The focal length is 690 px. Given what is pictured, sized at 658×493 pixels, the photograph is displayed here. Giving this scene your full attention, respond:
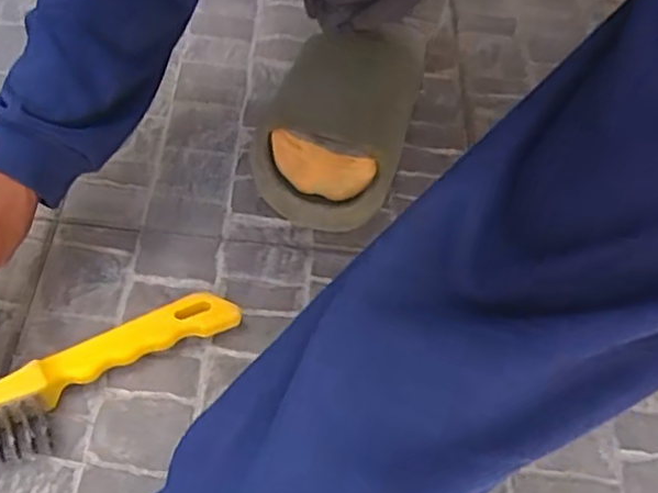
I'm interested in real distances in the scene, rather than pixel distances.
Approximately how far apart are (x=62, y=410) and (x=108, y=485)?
0.055 m

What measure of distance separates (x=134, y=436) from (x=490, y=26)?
19.66 inches

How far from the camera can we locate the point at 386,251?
22.7 cm

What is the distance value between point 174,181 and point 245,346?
15.3 centimetres

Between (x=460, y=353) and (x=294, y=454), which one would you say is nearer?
(x=460, y=353)

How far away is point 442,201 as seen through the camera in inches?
8.94

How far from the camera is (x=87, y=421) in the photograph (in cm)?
37.6

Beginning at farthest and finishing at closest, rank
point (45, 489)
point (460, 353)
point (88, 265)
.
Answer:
point (88, 265)
point (45, 489)
point (460, 353)

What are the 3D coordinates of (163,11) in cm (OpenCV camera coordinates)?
(-10.3, -14.2, 42.4)

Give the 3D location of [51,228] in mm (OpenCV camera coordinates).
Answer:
(-196, -13, 463)

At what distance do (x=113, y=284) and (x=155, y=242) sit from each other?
0.046 m

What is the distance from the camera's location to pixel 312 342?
234 millimetres

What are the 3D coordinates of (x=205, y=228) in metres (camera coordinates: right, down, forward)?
(-0.089, -0.012, 0.488)

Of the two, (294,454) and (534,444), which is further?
(294,454)

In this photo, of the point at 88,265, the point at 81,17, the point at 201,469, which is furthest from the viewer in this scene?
the point at 88,265

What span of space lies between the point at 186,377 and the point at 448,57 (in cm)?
38.4

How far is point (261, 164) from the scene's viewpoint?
490 mm

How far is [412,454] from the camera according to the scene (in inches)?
8.43

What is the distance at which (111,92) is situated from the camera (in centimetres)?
40.8

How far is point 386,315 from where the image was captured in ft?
0.709

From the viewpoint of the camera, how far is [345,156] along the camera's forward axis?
0.493 m

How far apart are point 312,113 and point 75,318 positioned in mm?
215

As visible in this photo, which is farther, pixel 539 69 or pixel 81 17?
pixel 539 69
